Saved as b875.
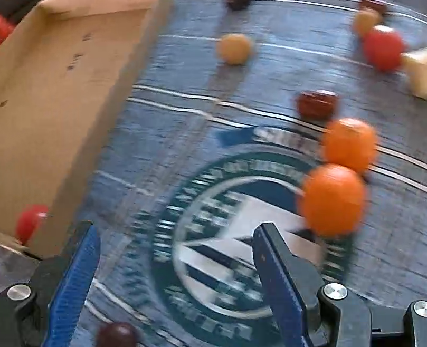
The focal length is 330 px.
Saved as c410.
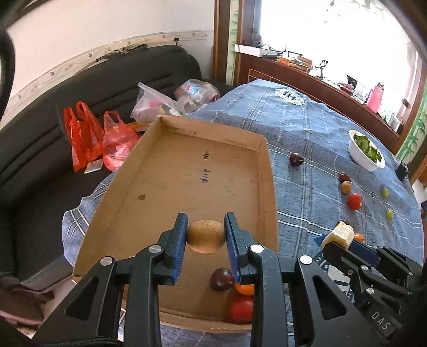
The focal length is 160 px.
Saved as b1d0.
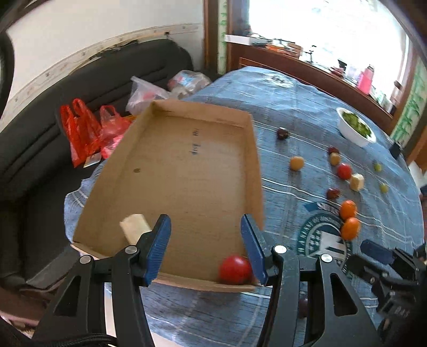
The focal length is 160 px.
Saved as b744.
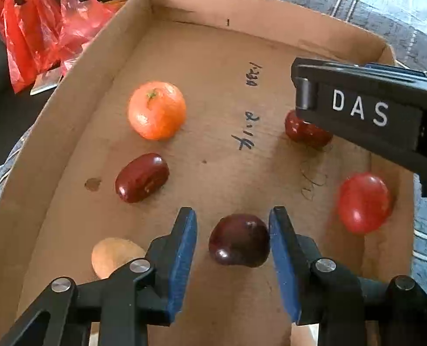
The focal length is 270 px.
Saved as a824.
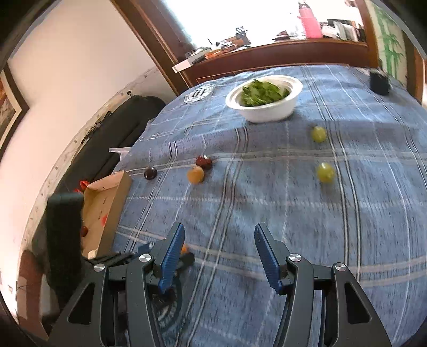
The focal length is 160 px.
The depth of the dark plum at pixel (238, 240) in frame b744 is 12.0 cm.
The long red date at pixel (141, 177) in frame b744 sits 13.5 cm from the camera.
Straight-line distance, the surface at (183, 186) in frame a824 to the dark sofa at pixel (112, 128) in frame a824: 113.5 cm.
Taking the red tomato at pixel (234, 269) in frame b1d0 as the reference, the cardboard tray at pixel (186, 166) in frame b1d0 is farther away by 10.5 cm.
